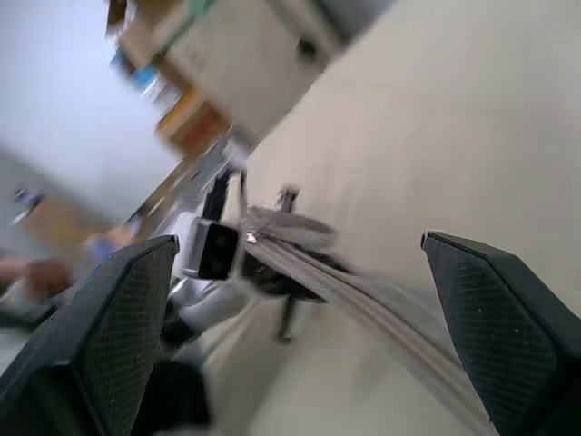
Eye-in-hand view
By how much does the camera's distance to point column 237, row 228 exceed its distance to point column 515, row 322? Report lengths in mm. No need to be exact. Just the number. 212
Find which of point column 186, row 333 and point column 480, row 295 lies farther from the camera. point column 186, row 333
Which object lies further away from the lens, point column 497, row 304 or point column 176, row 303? point column 176, row 303
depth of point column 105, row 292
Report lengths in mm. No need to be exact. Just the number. 66
